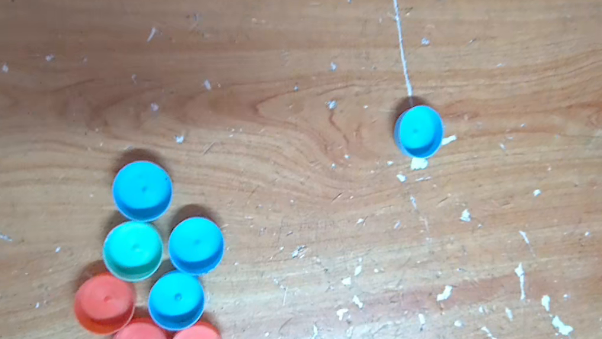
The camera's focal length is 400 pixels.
Is the blue cap at (141, 186) less than 10 millimetres wide from edge to edge?
(a) Yes
(b) No
=> (b)
Camera stays still; the blue cap at (141, 186) moves. Right or left to be horizontally centred?
(a) right
(b) left
=> (a)
in the picture, is the red cap at (105, 296) down or up relative to the blue cap at (141, 186)?
(a) down
(b) up
=> (a)
Is the red cap at (105, 296) narrow enough to fit between the fingers when they open to 40 millimetres?
(a) Yes
(b) No
=> (a)
Assuming the camera doesn't move, which way should the red cap at (105, 296) be pushed sideways so it sits in the horizontal centre of the image?
(a) right
(b) left
=> (a)
